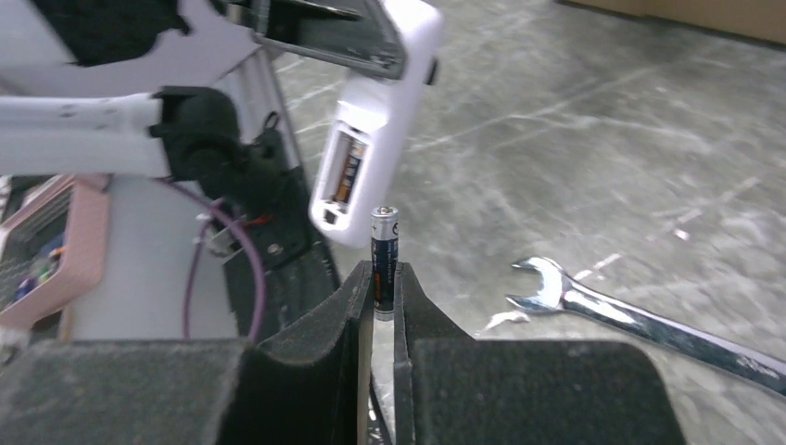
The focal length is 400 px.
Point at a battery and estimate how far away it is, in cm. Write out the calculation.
Location: (386, 213)
Edges: (385, 207), (385, 320)
Size in pixels = 320 - 207 = 113 px
True size ≈ 4.1 cm
Distance = focal length · true size / size in pixels = 400 · 4.1 / 113 = 14.5 cm
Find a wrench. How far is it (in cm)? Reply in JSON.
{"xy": [564, 294], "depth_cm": 29.3}
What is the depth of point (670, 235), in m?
0.280
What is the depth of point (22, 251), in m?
0.663
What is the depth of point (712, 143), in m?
0.293
